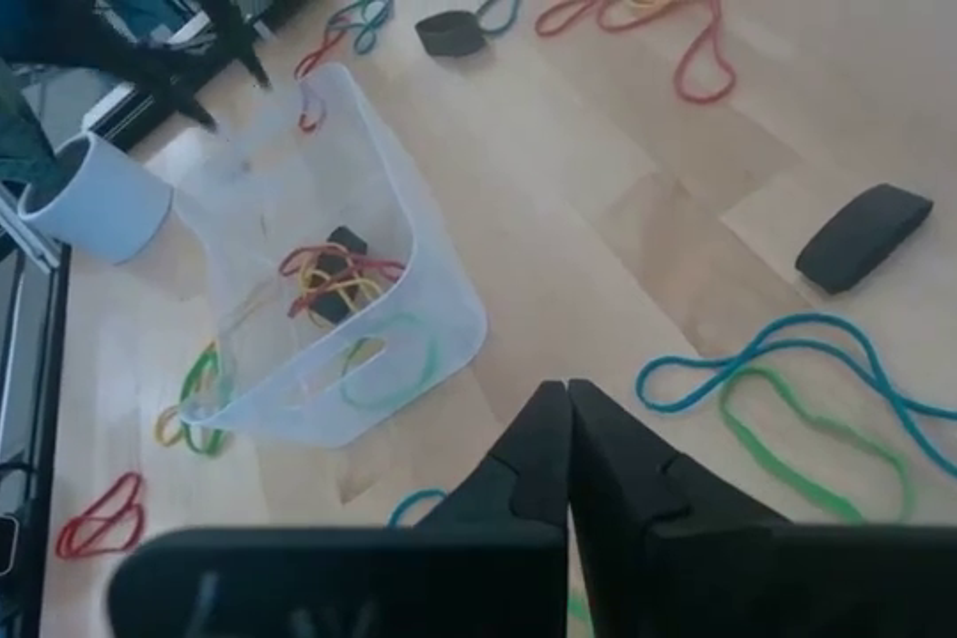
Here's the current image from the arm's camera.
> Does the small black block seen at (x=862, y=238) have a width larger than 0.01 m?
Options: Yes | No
Yes
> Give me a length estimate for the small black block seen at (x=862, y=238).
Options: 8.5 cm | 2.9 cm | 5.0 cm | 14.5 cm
5.0 cm
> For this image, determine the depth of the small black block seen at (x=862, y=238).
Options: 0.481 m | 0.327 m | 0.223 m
0.223 m
